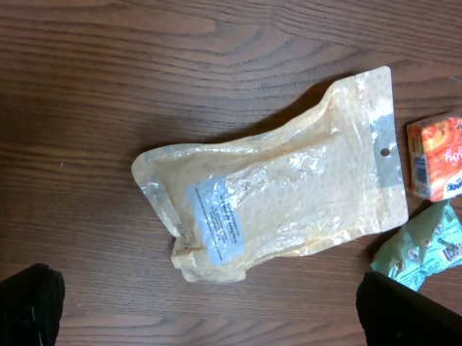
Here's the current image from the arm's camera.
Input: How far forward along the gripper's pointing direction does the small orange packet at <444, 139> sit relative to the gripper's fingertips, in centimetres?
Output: 19.5 centimetres
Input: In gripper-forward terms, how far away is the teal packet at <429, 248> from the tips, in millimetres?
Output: 165 millimetres
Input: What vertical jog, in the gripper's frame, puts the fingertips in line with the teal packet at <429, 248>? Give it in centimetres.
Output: 12.4 centimetres down
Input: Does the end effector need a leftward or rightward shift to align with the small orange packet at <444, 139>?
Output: right
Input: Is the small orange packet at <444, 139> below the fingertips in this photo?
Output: no
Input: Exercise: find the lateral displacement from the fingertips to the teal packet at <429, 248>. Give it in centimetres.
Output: 21.3 centimetres right
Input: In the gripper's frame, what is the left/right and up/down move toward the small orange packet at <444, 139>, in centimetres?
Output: 21.4 centimetres right, 2.4 centimetres down
